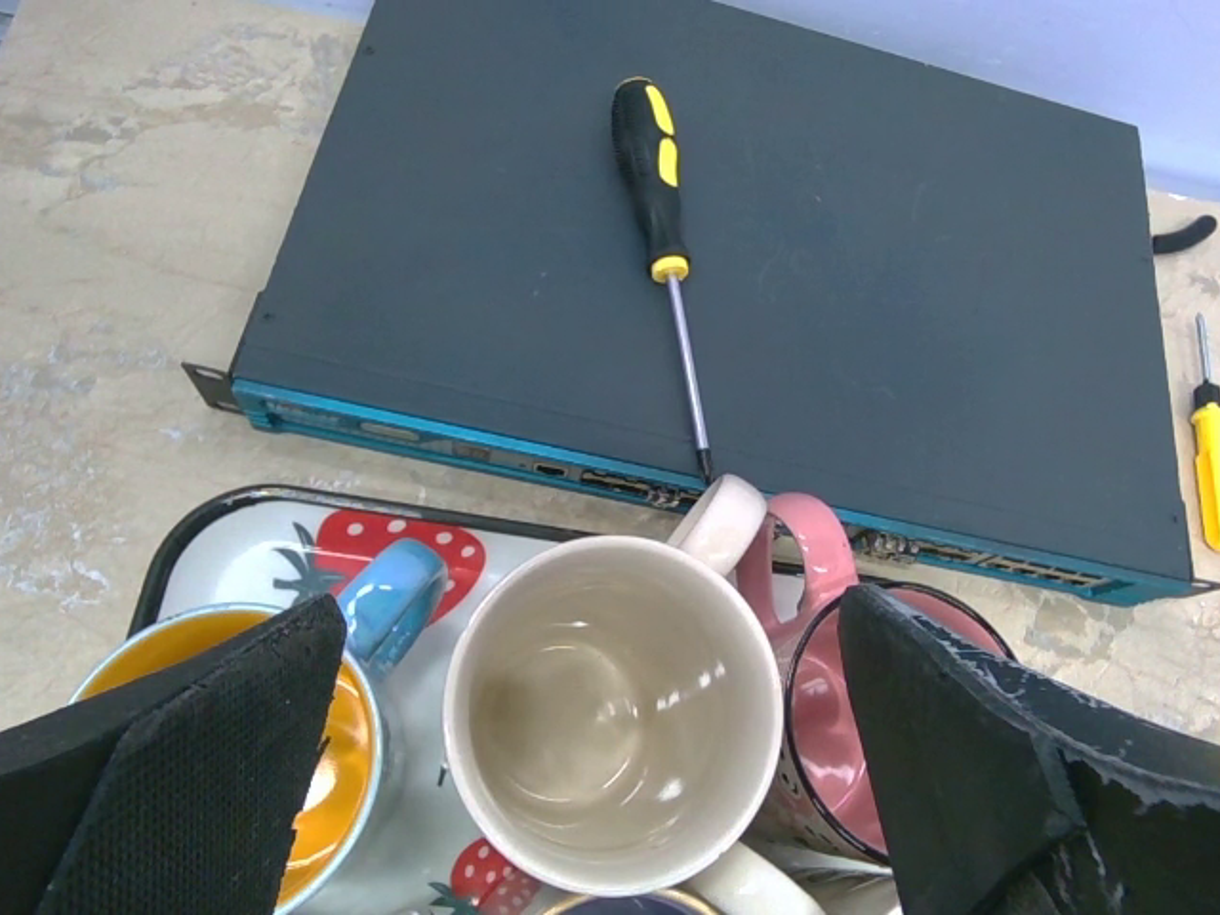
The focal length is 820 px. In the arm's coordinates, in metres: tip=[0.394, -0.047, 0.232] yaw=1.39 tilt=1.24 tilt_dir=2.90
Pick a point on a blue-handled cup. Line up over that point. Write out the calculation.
Blue-handled cup: at (387, 601)
Going straight down, the gripper lands at: (519, 721)
Gap right in the picture ≈ -0.047 m
Gap up in the picture ≈ 0.026 m
Picture right, in the arm's axes = (cos(yaw), sin(yaw)) = (cos(1.39), sin(1.39)) = (0.180, 0.984)
Picture up, in the arm's axes = (-sin(yaw), cos(yaw)) = (-0.984, 0.180)
Move = gap right * picture right + gap up * picture up = -0.047 * (0.180, 0.984) + 0.026 * (-0.984, 0.180) = (-0.034, -0.042) m
Goal = tip + move = (0.394, -0.047) + (-0.034, -0.042) = (0.360, -0.089) m
Distance to move = sqrt((-0.034)^2 + (-0.042)^2) = 0.054 m
Lined up before the move (within 0.02 m)? 0.054 >= 0.02, so no
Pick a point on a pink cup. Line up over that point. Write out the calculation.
Pink cup: at (820, 814)
Going straight down, the gripper lands at: (519, 721)
Gap right in the picture ≈ 0.079 m
Gap up in the picture ≈ -0.034 m
Picture right, in the arm's axes = (cos(yaw), sin(yaw)) = (cos(1.39), sin(1.39)) = (0.180, 0.984)
Picture up, in the arm's axes = (-sin(yaw), cos(yaw)) = (-0.984, 0.180)
Move = gap right * picture right + gap up * picture up = 0.079 * (0.180, 0.984) + (-0.034) * (-0.984, 0.180) = (0.048, 0.072) m
Goal = tip + move = (0.394, -0.047) + (0.048, 0.072) = (0.442, 0.025) m
Distance to move = sqrt(0.048^2 + 0.072^2) = 0.087 m
Lined up before the move (within 0.02 m)? 0.087 >= 0.02, so no
